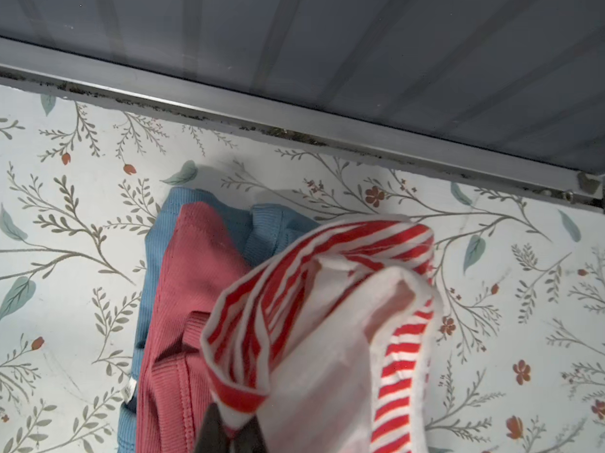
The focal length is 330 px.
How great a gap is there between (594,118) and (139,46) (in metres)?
0.326

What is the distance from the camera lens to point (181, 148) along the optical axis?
0.228 meters

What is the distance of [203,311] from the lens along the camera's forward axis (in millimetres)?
173

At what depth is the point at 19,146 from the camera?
188mm

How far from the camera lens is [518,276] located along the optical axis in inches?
12.25

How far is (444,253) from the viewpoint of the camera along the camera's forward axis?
0.291 m

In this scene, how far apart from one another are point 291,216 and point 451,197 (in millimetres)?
148

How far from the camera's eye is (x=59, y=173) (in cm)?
19.5

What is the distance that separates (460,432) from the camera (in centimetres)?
26.9

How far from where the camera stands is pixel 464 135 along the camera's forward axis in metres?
0.309

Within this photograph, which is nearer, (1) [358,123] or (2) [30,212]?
(2) [30,212]

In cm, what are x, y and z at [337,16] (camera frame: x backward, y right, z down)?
(-19.4, 1.7, -10.9)

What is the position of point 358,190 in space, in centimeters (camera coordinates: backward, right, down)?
(-27.7, 4.1, -2.6)

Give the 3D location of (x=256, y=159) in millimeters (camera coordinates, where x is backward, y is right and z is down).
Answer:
(-249, -37, -48)

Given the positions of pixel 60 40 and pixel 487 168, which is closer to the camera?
pixel 60 40

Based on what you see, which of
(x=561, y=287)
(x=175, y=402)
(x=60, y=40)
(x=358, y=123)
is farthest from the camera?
(x=561, y=287)

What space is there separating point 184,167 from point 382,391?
0.602 ft

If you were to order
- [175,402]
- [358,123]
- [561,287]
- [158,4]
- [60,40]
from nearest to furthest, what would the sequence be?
1. [175,402]
2. [158,4]
3. [60,40]
4. [358,123]
5. [561,287]

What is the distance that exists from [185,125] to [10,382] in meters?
0.197

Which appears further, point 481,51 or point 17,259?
point 481,51

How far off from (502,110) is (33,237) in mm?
340

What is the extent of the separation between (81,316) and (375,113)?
10.30 inches

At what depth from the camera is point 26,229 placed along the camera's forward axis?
0.598 ft
